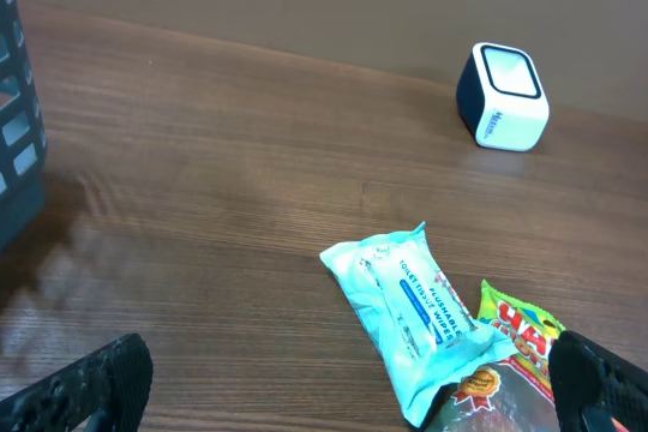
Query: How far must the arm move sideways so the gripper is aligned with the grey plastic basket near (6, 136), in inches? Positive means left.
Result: +7.7
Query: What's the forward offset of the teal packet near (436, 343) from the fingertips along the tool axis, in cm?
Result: 9.5
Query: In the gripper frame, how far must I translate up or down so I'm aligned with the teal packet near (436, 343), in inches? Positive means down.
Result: +3.5
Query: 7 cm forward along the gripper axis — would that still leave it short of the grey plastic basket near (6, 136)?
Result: yep
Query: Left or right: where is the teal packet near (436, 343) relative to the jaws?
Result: right
